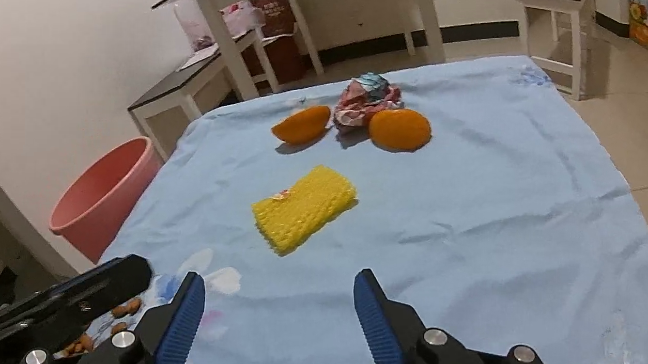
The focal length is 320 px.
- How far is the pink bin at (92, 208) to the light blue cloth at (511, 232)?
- 43.9 centimeters
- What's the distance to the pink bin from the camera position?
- 36.1 centimeters
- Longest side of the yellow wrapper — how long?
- 8.2 centimeters
